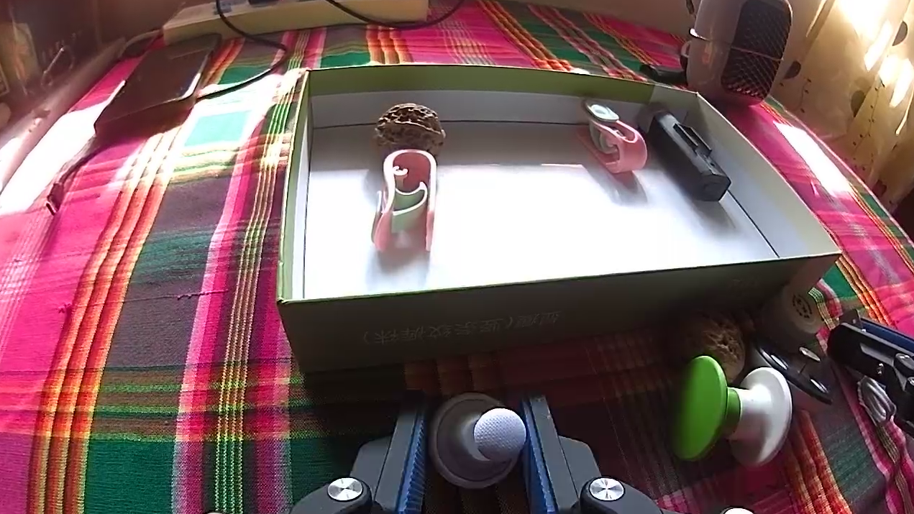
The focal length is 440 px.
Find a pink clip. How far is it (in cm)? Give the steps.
Position in the image: (406, 200)
Edges: (378, 197), (434, 204)
Size in pixels = √((434 − 378)² + (204 − 197)²) = 56 px
Physical size ≈ 2.2 cm
Depth = focal length × physical size ÷ size in pixels = 440 × 2.2 ÷ 56 = 17.3 cm
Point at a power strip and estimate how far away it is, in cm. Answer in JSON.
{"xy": [382, 0], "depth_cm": 33.3}
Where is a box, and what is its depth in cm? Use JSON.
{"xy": [546, 246], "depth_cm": 18.1}
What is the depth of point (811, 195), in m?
0.274
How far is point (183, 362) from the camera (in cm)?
12.6
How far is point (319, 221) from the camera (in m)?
0.170
